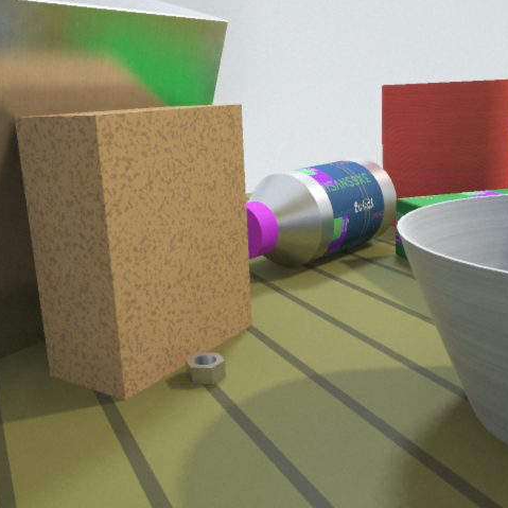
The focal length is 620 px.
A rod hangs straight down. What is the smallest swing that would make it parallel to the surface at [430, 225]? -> 19 deg
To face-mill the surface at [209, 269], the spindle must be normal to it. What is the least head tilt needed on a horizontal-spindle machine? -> 0 deg
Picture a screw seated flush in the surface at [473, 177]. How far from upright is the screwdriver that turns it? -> 87 deg
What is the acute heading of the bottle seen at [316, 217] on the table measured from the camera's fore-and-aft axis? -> 43 deg
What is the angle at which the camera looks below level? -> 15 deg
